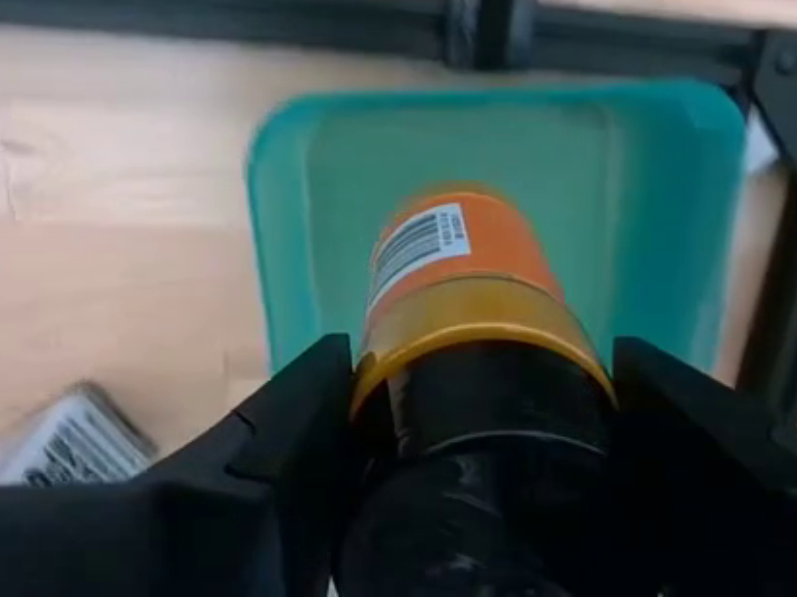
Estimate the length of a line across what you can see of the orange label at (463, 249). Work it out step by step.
Physical span ≈ 3.4 cm
Endpoints: (372, 259), (537, 242)
Apparent span = √((537 − 372)² + (259 − 242)²) = 166 px
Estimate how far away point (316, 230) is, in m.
0.22
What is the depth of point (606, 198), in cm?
23.0
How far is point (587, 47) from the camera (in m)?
0.20
